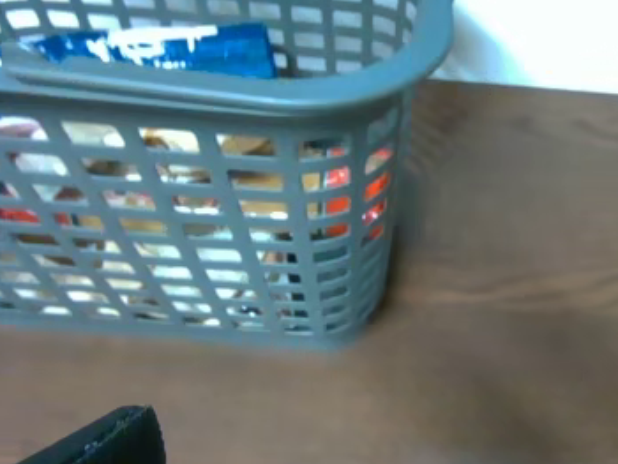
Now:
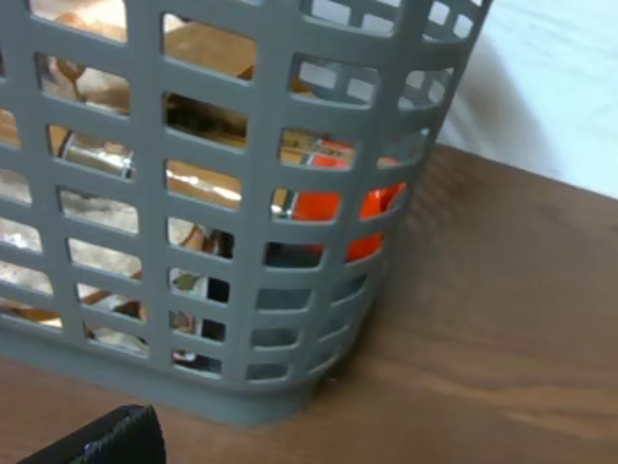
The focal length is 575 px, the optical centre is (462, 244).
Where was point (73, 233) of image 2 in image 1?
[216, 286]
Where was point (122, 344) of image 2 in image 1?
[254, 325]
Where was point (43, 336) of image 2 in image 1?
[209, 329]
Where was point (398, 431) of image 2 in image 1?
[425, 333]
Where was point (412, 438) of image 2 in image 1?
[434, 336]
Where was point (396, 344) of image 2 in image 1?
[415, 274]
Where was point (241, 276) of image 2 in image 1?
[308, 289]
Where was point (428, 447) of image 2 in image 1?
[445, 339]
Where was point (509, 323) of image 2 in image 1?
[493, 237]
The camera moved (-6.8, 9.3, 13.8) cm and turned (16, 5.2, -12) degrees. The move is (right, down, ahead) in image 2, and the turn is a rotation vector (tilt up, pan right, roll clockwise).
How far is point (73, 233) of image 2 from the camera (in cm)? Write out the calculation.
Same point in image 1: (216, 286)
Lens distortion: small
Without the rotation = (216, 286) rotated by (-16, -5.2, 12) degrees = (116, 395)
Shift in y = 395 - 233 = 162 px
Pixels from centre = 395 - 244 = 151 px
Depth = (focal length * move down - pixels from centre * move ahead) / shift = (575 * 9.3 - 151 * 13.8) / 162 = (5347.5 - 2083.8) / 162 = 3263.7 / 162 = 20.1 cm
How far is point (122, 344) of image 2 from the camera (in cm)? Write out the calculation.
Same point in image 1: (254, 325)
Lens distortion: small
Without the rotation = (254, 325) rotated by (-16, -5.2, 12) degrees = (143, 448)
Shift in y = 448 - 344 = 104 px
Pixels from centre = 448 - 244 = 204 px
Depth = (focal length * move down - pixels from centre * move ahead) / shift = (575 * 9.3 - 204 * 13.8) / 104 = (5347.5 - 2815.2) / 104 = 2532.3 / 104 = 24.3 cm
